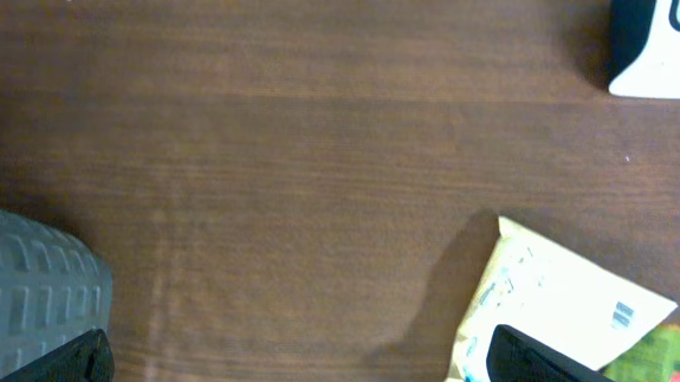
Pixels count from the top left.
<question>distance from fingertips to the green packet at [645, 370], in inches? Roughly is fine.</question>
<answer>13 inches</answer>
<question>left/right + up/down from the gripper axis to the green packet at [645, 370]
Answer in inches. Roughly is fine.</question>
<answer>right: 10 inches, down: 6 inches</answer>
